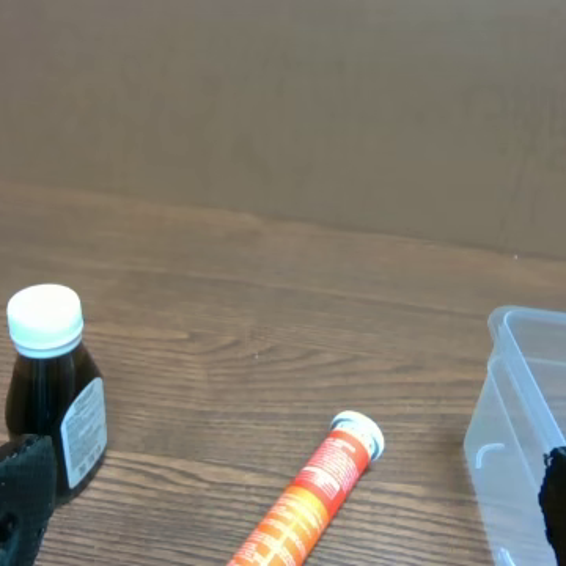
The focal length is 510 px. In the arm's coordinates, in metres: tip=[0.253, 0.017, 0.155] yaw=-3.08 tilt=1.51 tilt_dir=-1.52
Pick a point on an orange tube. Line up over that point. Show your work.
Orange tube: at (280, 543)
Going straight down, the gripper lands: below the image
Error right in the image: about 0.013 m
Error up in the image: about 0.073 m
Image right, in the arm's axes = (cos(yaw), sin(yaw)) = (cos(-3.08), sin(-3.08)) = (-0.998, -0.062)
Image up, in the arm's axes = (-sin(yaw), cos(yaw)) = (0.062, -0.998)
Move = error right * image right + error up * image up = 0.013 * (-0.998, -0.062) + 0.073 * (0.062, -0.998) = (-0.008, -0.074) m
Target = tip + move = (0.253, 0.017) + (-0.008, -0.074) = (0.245, -0.057) m
Length of the move = sqrt((-0.008)^2 + (-0.074)^2) = 0.074 m
Lined up before moving (within 0.02 m)? 0.074 >= 0.02, so no
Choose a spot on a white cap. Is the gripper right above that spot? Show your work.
White cap: at (46, 308)
Going straight down, the gripper lands: below the image
Error right in the image: about -0.099 m
Error up in the image: about 0.116 m
Image right, in the arm's axes = (cos(yaw), sin(yaw)) = (cos(-3.08), sin(-3.08)) = (-0.998, -0.062)
Image up, in the arm's axes = (-sin(yaw), cos(yaw)) = (0.062, -0.998)
Move = error right * image right + error up * image up = -0.099 * (-0.998, -0.062) + 0.116 * (0.062, -0.998) = (0.106, -0.110) m
Target = tip + move = (0.253, 0.017) + (0.106, -0.110) = (0.359, -0.093) m
Length of the move = sqrt(0.106^2 + (-0.110)^2) = 0.153 m
Lined up (within 0.02 m)? 0.153 >= 0.02, so no
